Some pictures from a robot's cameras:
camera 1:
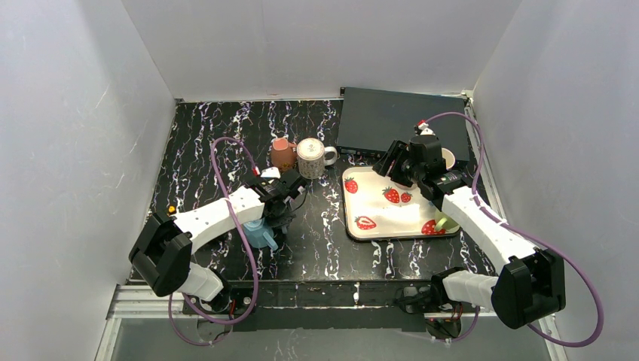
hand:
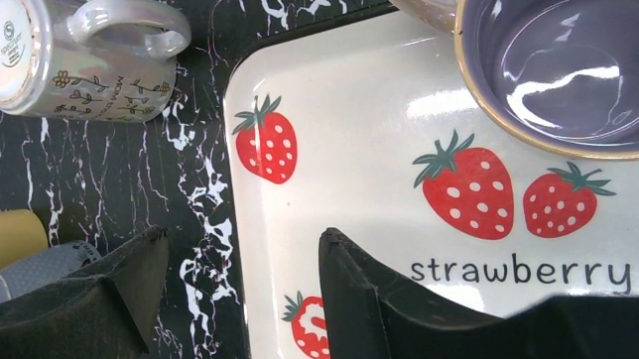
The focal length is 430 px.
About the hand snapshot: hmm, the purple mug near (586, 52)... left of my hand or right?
Right for the purple mug near (586, 52).

